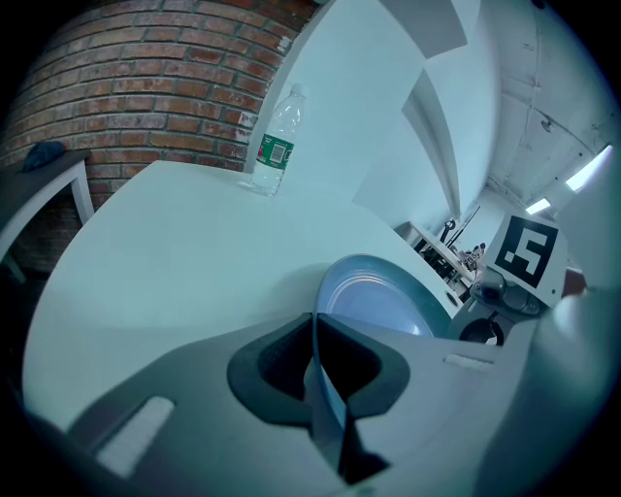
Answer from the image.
### Please determine how far apart the point at 241,169 and the point at 373,184 are.
1. 31 inches
2. 15 inches
1

### I need the actual distance from the point at 293,204 to the point at 417,205, not the on-screen one.
1. 63 inches
2. 34 inches
1

### Not the pixel distance, the real one: how far is the point at 428,147 from the point at 397,296?
1. 51 inches
2. 167 inches
3. 301 inches
4. 93 inches
1

